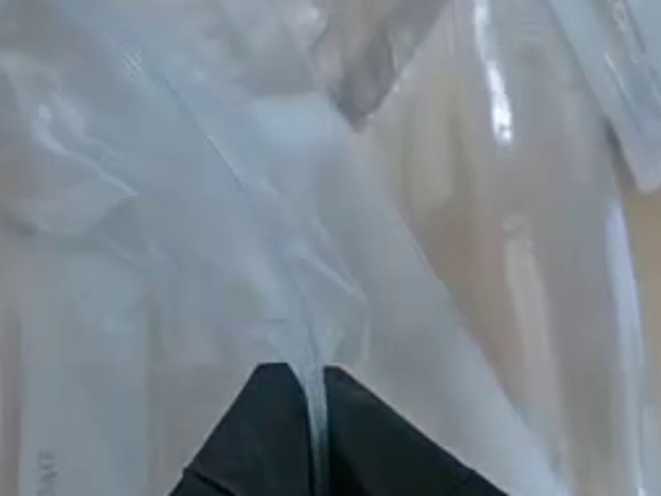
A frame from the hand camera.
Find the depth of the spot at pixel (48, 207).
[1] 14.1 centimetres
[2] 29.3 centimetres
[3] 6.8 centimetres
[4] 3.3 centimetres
[1]
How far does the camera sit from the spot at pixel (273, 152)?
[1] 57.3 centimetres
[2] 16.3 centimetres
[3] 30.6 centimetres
[2]
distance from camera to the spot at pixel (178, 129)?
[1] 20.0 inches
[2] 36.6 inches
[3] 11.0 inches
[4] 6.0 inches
[4]
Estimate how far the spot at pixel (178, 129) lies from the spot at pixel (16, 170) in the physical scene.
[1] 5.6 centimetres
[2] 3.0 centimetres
[2]
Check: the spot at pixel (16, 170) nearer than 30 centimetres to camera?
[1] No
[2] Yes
[2]
